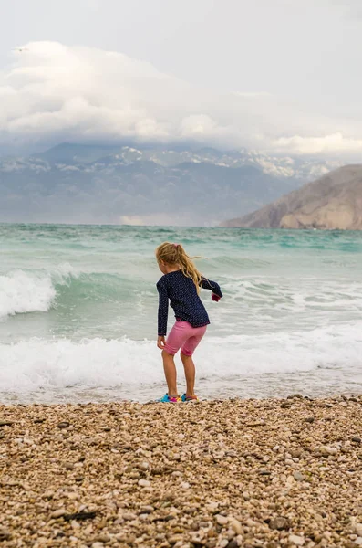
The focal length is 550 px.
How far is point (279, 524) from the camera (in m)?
3.200
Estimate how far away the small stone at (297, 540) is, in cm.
307.2
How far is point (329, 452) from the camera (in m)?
4.422
